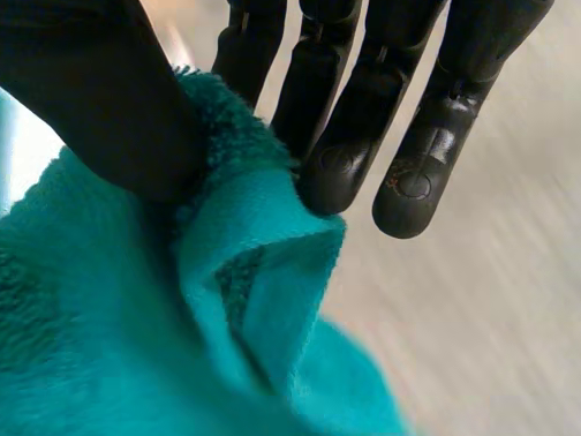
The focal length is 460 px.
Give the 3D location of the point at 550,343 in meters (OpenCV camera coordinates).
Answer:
(0.312, 0.151, 0.558)

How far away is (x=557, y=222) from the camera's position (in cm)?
58.7

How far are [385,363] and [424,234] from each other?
0.18 m

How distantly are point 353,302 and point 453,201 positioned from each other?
0.647 ft

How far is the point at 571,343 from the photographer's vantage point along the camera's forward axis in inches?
21.70

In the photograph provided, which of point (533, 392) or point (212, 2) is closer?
point (533, 392)

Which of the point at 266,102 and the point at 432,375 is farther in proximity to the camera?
the point at 266,102

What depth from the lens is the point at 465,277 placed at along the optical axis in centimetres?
60.9

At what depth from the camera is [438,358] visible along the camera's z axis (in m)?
0.60

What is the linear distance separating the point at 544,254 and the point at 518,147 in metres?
0.15

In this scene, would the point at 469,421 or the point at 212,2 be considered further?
the point at 212,2

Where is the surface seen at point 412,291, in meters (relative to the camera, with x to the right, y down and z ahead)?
(0.165, 0.100, 0.628)

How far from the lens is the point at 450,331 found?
0.60 m

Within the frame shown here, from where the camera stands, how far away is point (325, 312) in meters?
0.66

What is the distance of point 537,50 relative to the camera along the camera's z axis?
2.115ft

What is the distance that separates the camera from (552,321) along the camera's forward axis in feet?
1.85

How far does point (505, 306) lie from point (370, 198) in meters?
0.23
